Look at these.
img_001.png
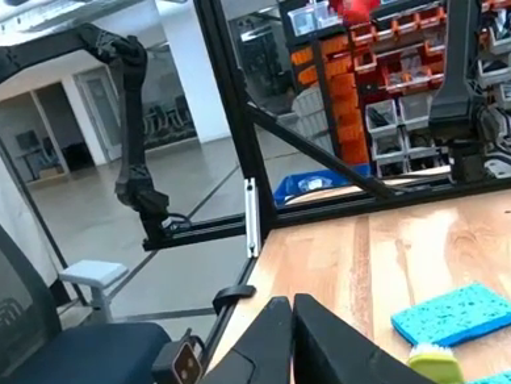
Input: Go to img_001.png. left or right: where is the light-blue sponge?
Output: right
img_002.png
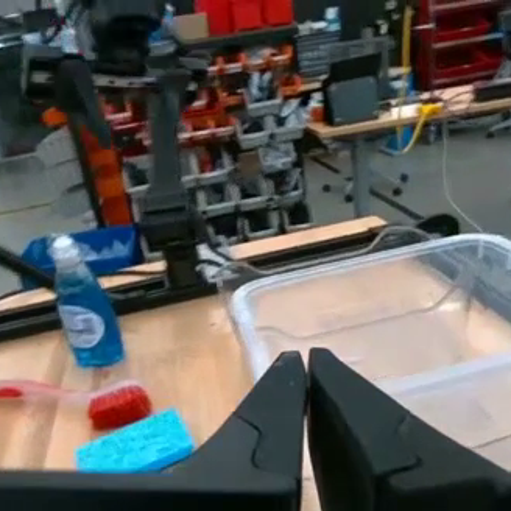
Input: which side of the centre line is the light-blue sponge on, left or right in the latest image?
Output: left
